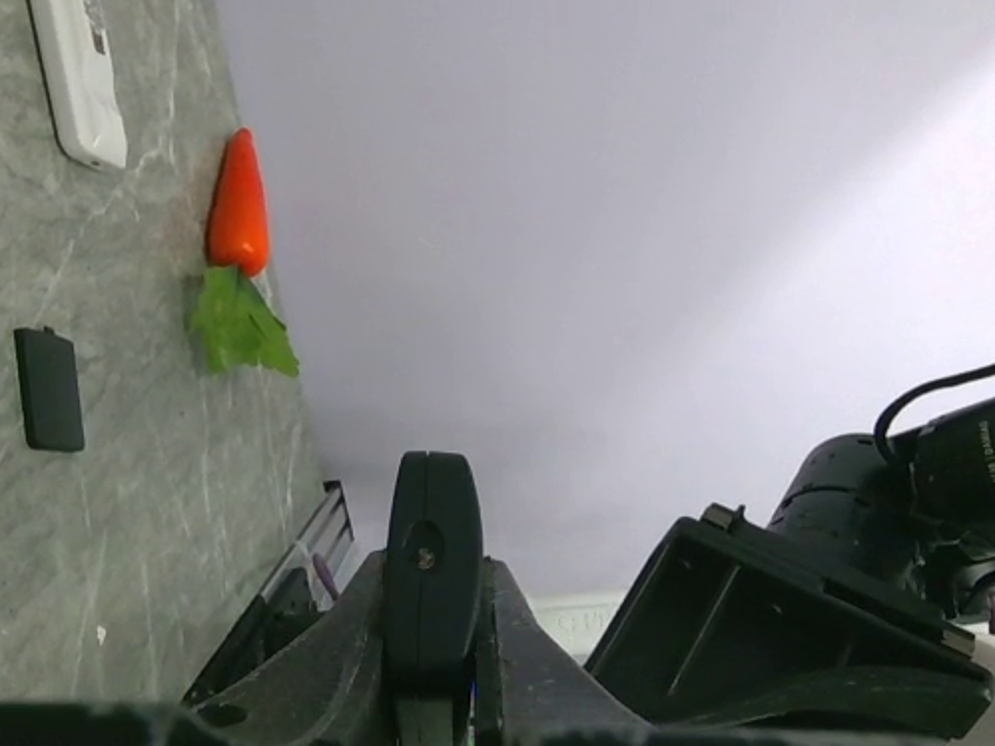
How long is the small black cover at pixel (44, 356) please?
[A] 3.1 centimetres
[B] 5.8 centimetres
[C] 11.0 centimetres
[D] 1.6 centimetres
B
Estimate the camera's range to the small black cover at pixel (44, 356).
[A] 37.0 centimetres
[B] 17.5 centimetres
A
